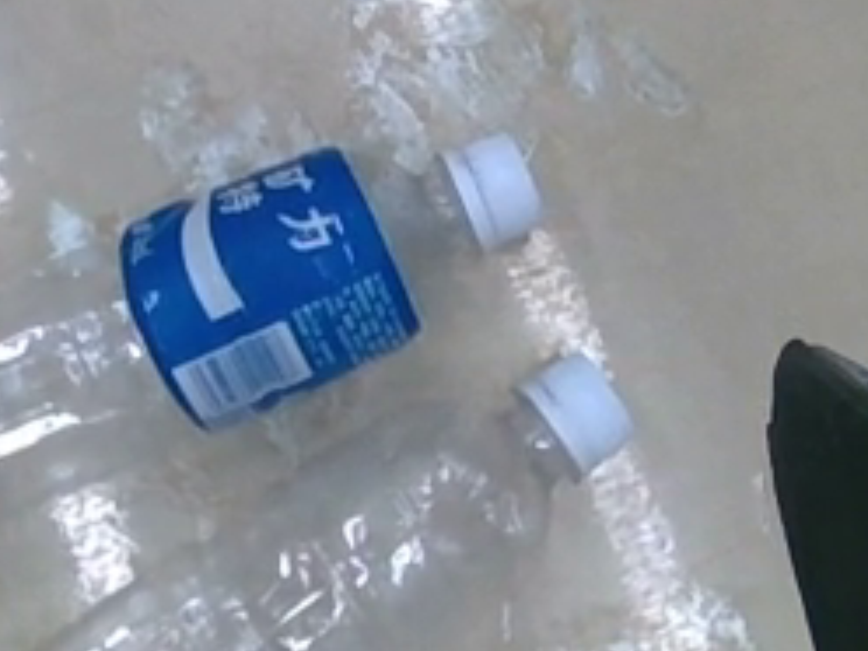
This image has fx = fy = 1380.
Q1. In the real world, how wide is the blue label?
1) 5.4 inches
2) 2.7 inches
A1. 2) 2.7 inches

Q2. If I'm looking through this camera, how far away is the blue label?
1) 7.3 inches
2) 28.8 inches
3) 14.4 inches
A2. 3) 14.4 inches

